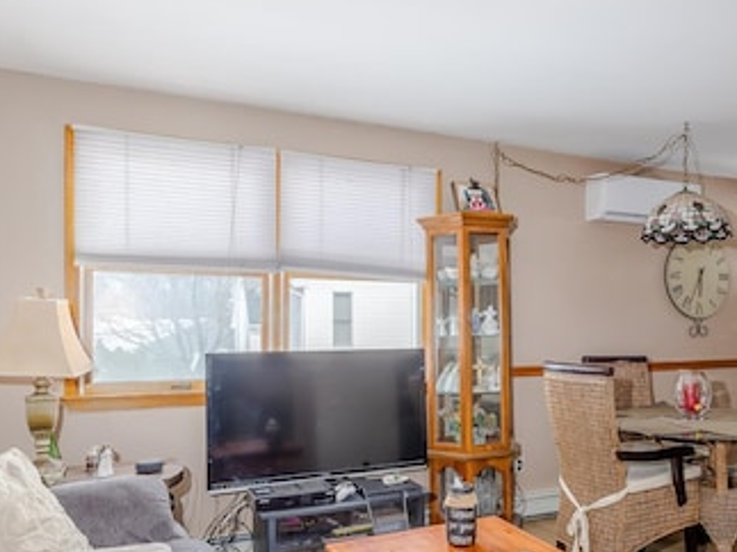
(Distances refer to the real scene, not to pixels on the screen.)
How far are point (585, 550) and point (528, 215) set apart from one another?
2.17 metres

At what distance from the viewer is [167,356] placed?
3634 mm

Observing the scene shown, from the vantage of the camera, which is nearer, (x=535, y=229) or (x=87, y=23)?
(x=87, y=23)

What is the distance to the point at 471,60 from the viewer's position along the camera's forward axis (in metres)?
3.04

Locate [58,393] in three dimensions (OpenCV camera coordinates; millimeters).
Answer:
(-1339, 542, 3319)

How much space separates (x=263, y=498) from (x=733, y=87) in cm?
298

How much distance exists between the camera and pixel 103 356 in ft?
11.7

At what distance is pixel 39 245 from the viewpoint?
11.4ft

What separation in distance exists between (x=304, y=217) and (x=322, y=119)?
22.0 inches

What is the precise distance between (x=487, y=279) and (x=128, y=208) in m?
1.87

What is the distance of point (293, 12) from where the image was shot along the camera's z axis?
2.72 meters

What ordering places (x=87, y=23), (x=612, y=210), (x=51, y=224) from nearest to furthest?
(x=87, y=23) → (x=51, y=224) → (x=612, y=210)

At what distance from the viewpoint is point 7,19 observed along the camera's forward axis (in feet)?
9.77

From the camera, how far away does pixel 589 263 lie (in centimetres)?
447

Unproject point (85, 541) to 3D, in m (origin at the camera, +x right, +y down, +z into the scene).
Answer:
(-0.81, 0.79, 2.14)

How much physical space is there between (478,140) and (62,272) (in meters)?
2.35

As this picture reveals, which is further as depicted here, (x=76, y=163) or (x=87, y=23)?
(x=76, y=163)

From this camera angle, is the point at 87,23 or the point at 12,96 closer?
the point at 87,23

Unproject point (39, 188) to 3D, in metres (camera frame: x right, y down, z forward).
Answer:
(-1.44, -0.37, 3.50)

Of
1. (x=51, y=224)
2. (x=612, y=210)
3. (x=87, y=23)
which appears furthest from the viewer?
(x=612, y=210)

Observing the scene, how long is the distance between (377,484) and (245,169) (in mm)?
1766

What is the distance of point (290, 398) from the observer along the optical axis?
11.2 feet

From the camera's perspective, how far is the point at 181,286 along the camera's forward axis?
367 cm
